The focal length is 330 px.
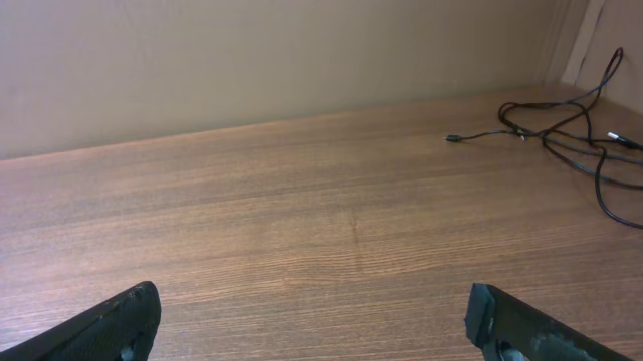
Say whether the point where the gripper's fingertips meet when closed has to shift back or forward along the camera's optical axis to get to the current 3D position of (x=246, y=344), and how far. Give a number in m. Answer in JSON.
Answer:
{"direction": "forward", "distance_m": 0.166}

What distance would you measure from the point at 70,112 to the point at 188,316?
507 mm

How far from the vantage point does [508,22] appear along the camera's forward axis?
1.889ft

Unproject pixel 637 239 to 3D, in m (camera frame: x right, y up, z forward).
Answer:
(0.301, -0.056, 0.305)

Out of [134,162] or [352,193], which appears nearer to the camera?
[352,193]

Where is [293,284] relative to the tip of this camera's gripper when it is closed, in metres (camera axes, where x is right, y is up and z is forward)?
(-0.023, -0.063, 0.210)

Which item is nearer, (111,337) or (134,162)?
(111,337)

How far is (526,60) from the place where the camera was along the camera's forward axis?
24.33 inches

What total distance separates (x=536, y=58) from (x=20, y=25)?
886mm

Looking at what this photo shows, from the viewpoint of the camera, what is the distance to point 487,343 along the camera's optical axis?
0.086 m

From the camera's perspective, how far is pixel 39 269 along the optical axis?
35.8 centimetres

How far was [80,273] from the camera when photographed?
0.345m

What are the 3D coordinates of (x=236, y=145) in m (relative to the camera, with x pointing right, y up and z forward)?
(-0.138, 0.057, 0.550)

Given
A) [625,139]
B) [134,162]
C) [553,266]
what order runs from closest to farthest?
[553,266]
[625,139]
[134,162]

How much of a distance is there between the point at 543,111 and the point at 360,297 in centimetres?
47.3

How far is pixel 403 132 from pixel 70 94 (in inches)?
22.82

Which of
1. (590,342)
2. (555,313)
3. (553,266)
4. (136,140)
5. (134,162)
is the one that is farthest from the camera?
(136,140)

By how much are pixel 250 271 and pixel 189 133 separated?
0.404 meters

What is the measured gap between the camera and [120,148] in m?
0.592

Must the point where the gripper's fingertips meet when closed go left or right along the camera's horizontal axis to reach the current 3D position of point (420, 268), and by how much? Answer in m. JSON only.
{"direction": "right", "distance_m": 0.096}

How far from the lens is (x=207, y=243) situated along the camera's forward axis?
36.4cm

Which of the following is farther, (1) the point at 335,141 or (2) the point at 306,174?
(1) the point at 335,141

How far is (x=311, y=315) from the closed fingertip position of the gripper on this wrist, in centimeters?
19.9

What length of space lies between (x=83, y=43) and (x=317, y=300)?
1.823ft

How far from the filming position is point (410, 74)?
0.613m

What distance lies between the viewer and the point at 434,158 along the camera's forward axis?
1.490ft

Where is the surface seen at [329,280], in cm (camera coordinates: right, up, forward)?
(1.0, -9.4, 30.5)
